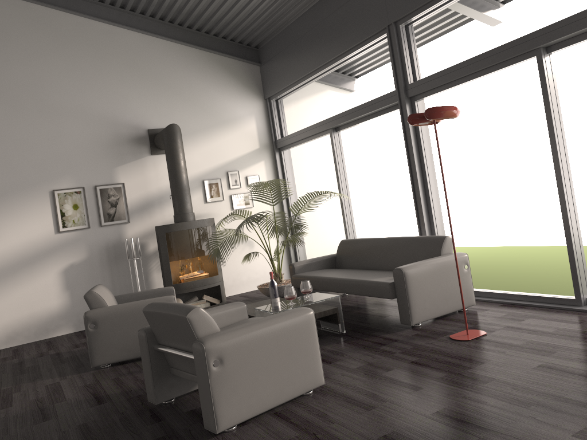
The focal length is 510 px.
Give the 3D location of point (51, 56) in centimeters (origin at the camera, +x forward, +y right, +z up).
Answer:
(695, -331, 197)

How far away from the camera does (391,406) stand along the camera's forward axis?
287cm

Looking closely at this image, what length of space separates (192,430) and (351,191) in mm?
6615

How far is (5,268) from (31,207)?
0.83 meters

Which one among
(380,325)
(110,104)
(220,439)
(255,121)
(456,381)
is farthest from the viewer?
(255,121)

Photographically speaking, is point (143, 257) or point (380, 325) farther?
point (143, 257)

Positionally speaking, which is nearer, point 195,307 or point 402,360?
point 195,307

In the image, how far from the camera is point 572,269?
4274mm

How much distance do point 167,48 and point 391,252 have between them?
4.75m

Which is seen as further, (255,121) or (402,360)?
(255,121)

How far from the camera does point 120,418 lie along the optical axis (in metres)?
3.33

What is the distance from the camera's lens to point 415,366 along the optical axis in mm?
3464

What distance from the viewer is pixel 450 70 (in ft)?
16.7

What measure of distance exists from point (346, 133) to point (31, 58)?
5.15 m

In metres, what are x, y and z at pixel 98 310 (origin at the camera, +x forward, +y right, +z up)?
(4.68, -1.79, -1.02)

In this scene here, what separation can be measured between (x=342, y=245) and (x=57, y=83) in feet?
14.6

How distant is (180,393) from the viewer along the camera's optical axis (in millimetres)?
3496

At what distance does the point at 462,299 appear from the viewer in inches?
156

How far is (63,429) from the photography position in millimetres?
3276

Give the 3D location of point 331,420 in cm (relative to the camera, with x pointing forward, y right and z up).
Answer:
(280, 21, -122)

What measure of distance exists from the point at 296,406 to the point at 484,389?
1.10 metres

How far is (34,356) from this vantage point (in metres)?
5.67

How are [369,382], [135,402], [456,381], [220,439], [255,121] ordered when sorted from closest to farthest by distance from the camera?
[220,439] → [456,381] → [369,382] → [135,402] → [255,121]
